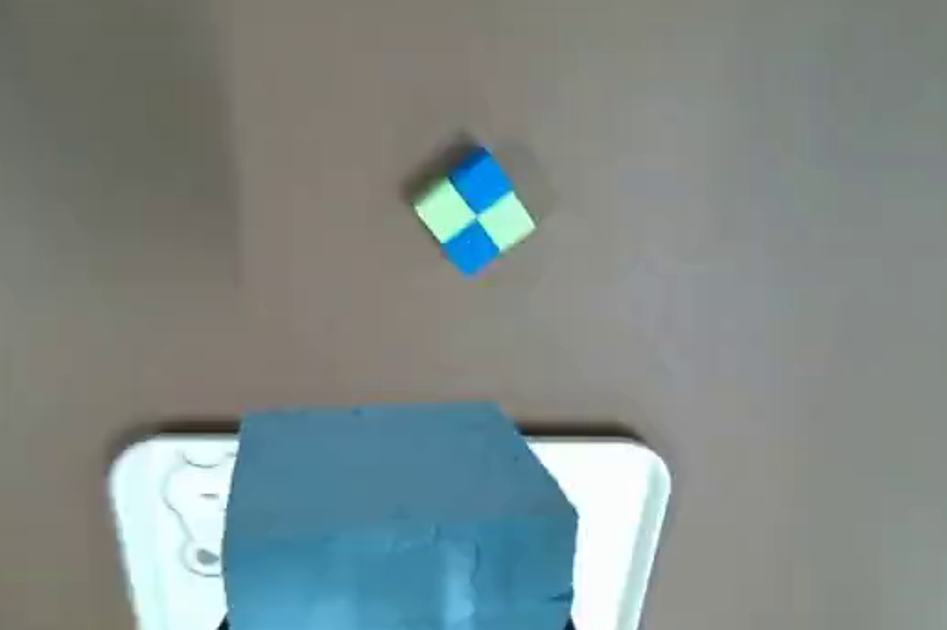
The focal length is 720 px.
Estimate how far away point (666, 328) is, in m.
0.374
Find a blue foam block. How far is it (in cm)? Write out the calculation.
Position in the image: (400, 536)
Endpoints: (228, 615), (569, 602)
Size in the image = sqrt((569 - 228)^2 + (615 - 602)^2) = 341 px
True size ≈ 5.7 cm
Depth = focal length * true size / size in the image = 720 * 5.7 / 341 = 12.0 cm
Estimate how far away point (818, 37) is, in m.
0.317
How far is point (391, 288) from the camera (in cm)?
35.0
